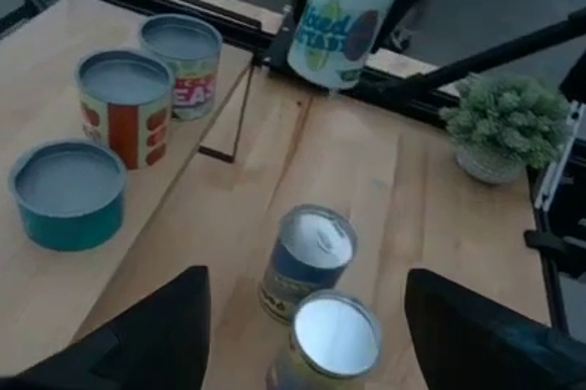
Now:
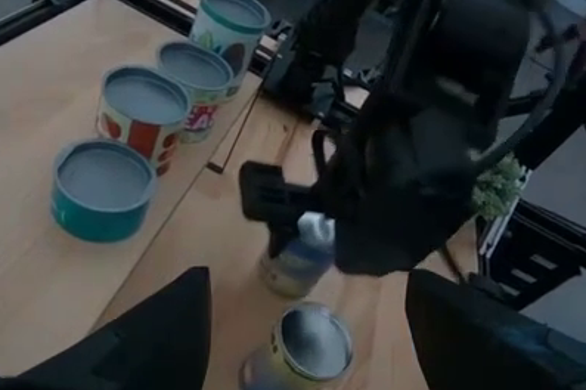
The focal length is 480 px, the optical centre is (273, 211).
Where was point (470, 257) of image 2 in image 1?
[524, 214]
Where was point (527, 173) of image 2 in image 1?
[580, 108]
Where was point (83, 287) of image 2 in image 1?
[58, 303]
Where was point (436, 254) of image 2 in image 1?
[483, 214]
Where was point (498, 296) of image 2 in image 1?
[563, 252]
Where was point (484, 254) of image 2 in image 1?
[541, 208]
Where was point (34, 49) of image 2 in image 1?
[5, 59]
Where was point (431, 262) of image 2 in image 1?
[479, 223]
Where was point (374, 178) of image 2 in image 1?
moved
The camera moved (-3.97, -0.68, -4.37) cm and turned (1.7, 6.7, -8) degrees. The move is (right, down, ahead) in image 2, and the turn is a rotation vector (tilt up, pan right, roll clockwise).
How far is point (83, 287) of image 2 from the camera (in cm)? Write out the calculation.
Match in image 1: (58, 303)
Lens distortion: small
Corrected for the turn = (58, 303) rotated by (-1.7, -6.7, 8) degrees = (-28, 287)
Disparity in x = -28 − 83 = -111 px
Pixels from centre = -28 − 273 = -301 px
Depth = (focal length × move right − pixels from centre × move ahead) ÷ disparity = (480 × (-3.97) − (-301) × (-4.37)) ÷ (-111) = (-1905.6 − 1315.37) ÷ (-111) = -3220.97 ÷ (-111) = 29.0 cm
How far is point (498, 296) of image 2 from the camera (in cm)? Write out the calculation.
Match in image 1: (563, 252)
Lens distortion: small
Corrected for the turn = (563, 252) rotated by (-1.7, -6.7, 8) degrees = (483, 298)
Disparity in x = 483 − 498 = -15 px
Pixels from centre = 483 − 273 = 210 px
Depth = (focal length × move right − pixels from centre × move ahead) ÷ disparity = (480 × (-3.97) − 210 × (-4.37)) ÷ (-15) = (-1905.6 − (-917.7)) ÷ (-15) = -987.9 ÷ (-15) = 65.9 cm
